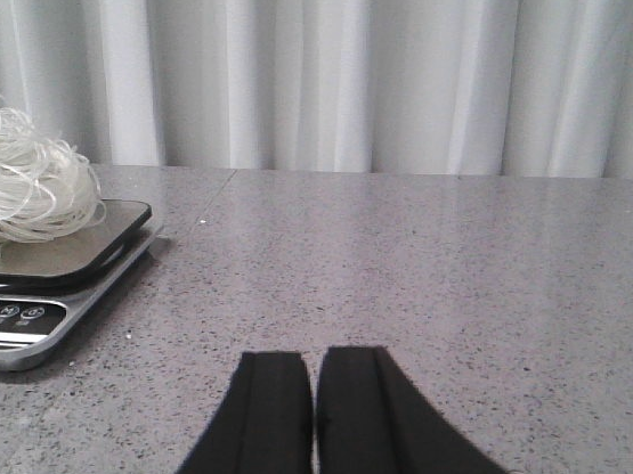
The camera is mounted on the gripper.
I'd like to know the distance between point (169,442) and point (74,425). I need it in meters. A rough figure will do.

0.05 meters

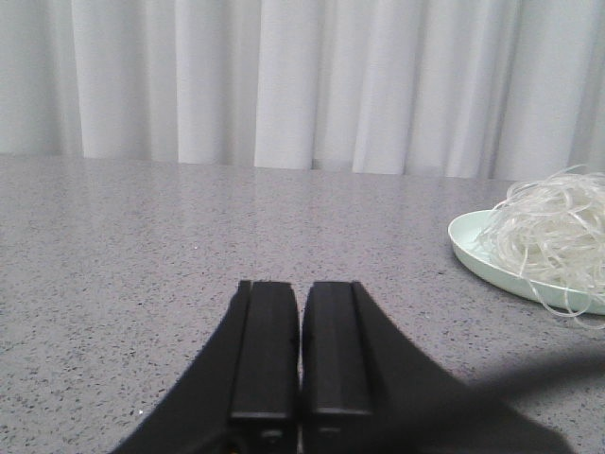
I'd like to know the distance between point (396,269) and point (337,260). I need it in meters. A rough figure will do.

0.05 meters

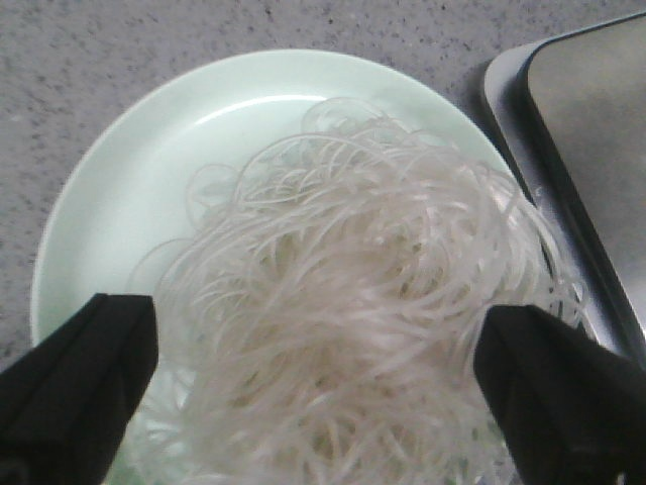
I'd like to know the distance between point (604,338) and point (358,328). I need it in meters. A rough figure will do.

0.11 meters

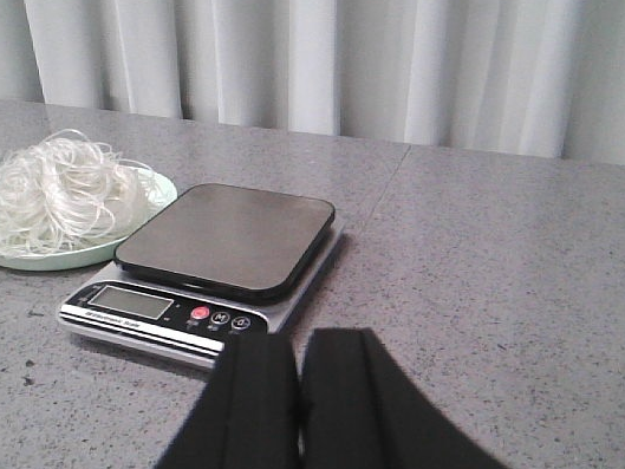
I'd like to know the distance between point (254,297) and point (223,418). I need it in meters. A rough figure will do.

0.31 meters

